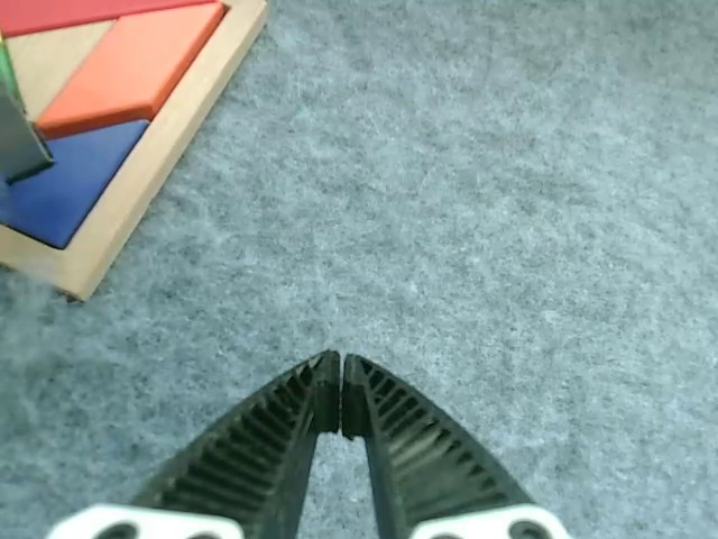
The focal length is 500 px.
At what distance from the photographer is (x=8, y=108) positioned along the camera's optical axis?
119 mm

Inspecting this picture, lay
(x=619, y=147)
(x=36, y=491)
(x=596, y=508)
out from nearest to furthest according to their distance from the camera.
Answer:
(x=36, y=491), (x=596, y=508), (x=619, y=147)

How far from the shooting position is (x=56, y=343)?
141 millimetres

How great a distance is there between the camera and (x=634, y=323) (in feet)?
0.579

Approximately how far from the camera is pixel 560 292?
175 millimetres

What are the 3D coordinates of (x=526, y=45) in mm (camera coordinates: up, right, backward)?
(92, 63, -208)

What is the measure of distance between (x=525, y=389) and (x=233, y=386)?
0.296ft

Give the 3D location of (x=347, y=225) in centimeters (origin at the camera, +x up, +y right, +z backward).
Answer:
(1.5, -0.9, -16.8)

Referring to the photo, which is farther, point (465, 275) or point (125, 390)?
point (465, 275)

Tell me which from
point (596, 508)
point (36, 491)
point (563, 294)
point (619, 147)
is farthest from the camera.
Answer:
point (619, 147)

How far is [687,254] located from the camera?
0.622 ft

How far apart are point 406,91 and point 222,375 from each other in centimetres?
12.0

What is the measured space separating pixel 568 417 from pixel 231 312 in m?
0.110

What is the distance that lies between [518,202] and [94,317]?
0.143 m

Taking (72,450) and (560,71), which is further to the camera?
(560,71)

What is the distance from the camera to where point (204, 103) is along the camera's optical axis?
167 millimetres

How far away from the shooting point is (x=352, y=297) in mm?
161

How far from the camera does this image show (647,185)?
196mm

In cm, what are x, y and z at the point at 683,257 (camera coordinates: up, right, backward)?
(0.5, 11.6, -18.9)

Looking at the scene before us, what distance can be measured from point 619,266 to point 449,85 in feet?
0.302

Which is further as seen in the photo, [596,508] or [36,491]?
[596,508]

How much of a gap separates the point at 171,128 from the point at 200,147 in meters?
0.011

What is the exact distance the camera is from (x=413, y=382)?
0.156 m
